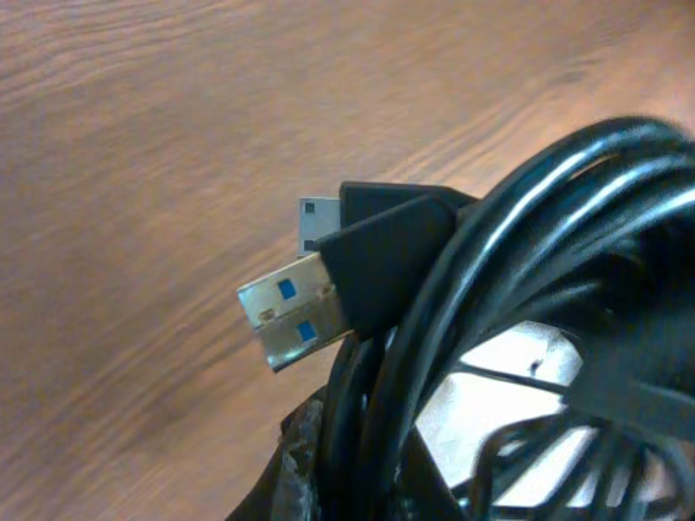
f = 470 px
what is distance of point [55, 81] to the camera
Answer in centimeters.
Point [55, 81] appears at a camera distance of 25 cm.

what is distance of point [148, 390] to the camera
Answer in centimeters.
Point [148, 390] appears at a camera distance of 22 cm.

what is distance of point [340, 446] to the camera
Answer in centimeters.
Point [340, 446] appears at a camera distance of 8 cm.

